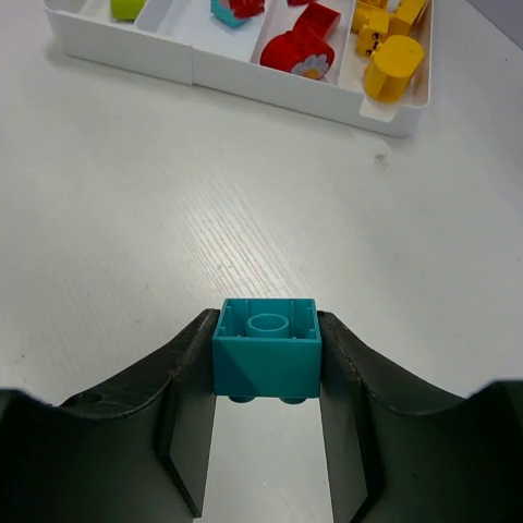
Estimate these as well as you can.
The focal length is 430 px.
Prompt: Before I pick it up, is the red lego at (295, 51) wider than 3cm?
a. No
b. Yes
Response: b.

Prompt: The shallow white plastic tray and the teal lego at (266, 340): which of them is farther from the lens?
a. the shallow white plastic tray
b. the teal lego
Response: a.

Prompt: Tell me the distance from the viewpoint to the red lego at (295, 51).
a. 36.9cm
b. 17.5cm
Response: a.

